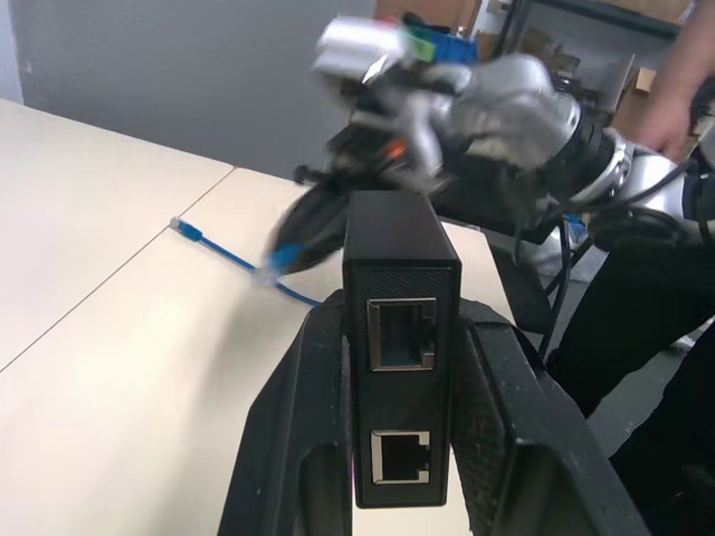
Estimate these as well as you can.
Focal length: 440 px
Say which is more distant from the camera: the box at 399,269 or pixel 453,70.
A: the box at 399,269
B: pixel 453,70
B: pixel 453,70
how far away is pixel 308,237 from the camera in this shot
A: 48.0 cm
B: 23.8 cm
B: 23.8 cm
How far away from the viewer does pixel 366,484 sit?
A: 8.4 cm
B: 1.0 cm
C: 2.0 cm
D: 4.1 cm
A: 8.4 cm
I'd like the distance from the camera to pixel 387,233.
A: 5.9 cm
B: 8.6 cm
B: 8.6 cm
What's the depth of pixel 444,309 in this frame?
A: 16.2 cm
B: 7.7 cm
B: 7.7 cm
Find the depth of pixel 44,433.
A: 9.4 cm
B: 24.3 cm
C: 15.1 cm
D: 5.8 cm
B: 24.3 cm
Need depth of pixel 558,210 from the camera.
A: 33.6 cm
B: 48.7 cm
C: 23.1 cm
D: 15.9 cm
A: 33.6 cm
